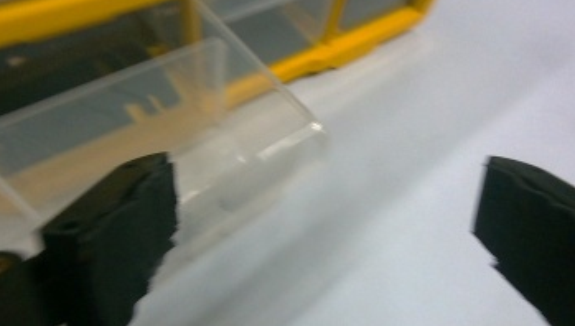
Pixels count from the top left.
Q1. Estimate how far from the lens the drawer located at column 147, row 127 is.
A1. 7.7 inches

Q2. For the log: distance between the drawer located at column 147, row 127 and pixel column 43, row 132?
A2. 2.1 inches

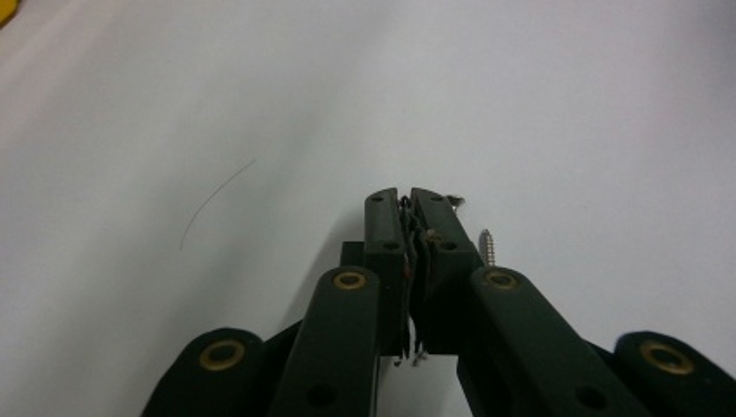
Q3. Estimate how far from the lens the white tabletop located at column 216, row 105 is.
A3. 5.0 inches

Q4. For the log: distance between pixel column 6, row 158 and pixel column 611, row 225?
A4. 7.4 inches

